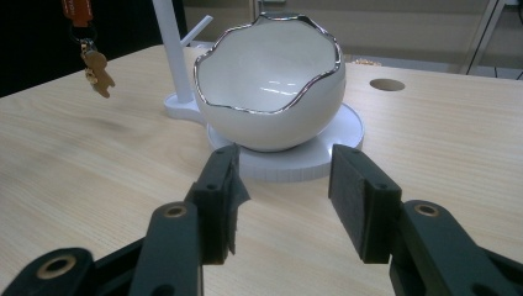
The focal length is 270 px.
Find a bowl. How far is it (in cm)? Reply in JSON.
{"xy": [269, 72], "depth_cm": 28.4}
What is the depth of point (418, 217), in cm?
6.4
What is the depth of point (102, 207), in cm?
22.0
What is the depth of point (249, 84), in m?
0.28
